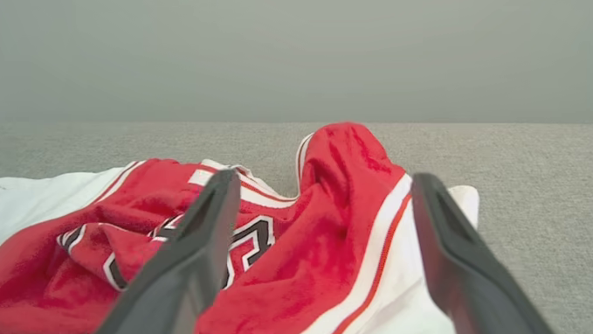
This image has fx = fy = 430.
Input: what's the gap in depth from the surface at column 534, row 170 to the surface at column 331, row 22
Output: 25.8 cm
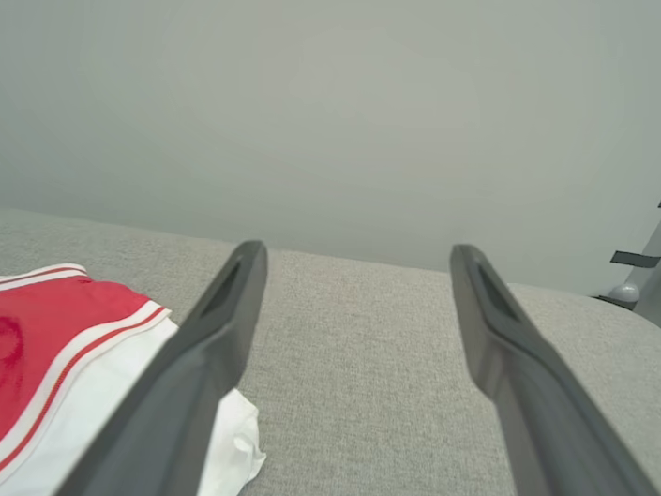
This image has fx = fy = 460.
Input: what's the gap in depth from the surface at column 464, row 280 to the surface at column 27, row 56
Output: 45.0 cm
